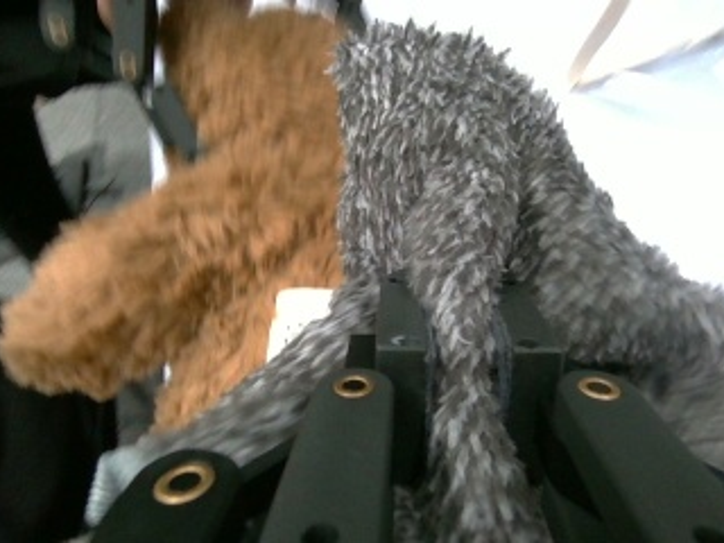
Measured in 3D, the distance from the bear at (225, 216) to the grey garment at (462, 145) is 3.8 inches.
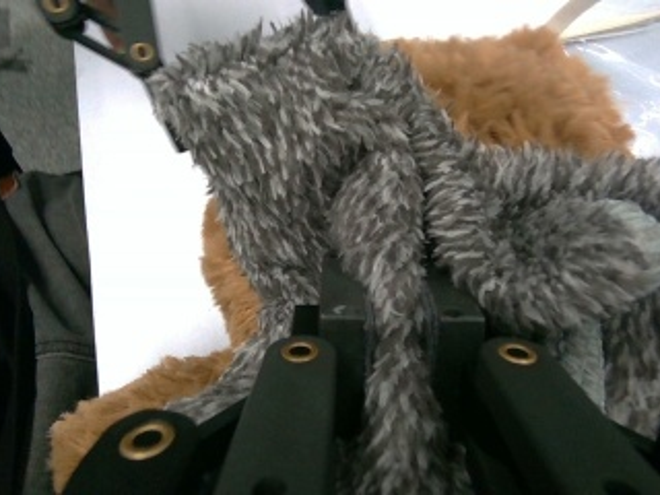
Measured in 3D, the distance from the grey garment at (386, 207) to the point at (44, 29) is 57.4 inches.
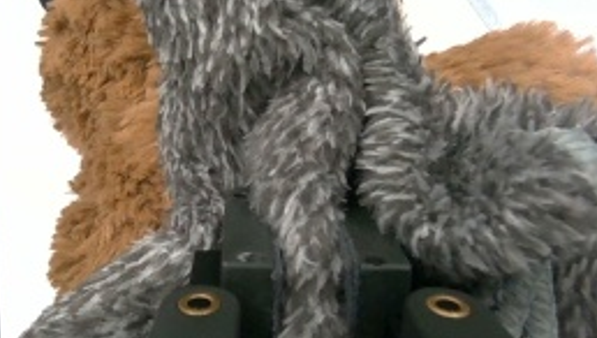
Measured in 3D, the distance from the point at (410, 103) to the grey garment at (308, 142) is 0.9 inches.
